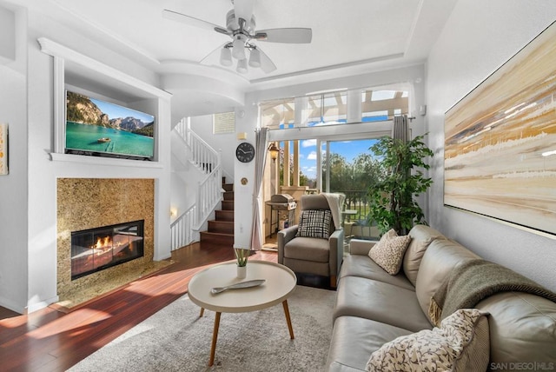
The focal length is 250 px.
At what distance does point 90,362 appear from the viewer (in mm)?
1701

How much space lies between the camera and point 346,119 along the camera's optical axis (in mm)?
3979

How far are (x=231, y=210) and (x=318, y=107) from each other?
294 centimetres

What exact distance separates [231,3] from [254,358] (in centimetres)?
305

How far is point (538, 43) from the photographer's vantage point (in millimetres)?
1235

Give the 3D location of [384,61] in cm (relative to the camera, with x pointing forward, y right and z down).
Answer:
(349, 150, -175)

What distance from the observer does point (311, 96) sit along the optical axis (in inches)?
165

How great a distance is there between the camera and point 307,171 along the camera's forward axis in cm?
482

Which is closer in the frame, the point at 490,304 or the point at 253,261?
the point at 490,304

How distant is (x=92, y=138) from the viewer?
2.92 m

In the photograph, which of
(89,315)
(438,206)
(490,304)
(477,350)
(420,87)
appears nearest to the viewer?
(477,350)

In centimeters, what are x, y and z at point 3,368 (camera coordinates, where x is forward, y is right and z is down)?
(168, -185, 123)

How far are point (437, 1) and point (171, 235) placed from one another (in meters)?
4.96

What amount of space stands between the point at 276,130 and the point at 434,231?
298cm

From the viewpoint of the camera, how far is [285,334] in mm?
2037

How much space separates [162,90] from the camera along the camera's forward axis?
3832mm

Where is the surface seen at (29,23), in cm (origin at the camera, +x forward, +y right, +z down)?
(236, -237, -154)

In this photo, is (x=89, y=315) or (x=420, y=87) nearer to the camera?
(x=89, y=315)

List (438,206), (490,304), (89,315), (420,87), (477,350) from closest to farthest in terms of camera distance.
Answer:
(477,350), (490,304), (89,315), (438,206), (420,87)

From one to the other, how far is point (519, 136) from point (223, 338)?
93.7 inches

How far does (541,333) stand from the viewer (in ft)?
2.59

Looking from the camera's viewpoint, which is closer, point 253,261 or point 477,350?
point 477,350

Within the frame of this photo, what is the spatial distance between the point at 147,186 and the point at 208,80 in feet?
6.27
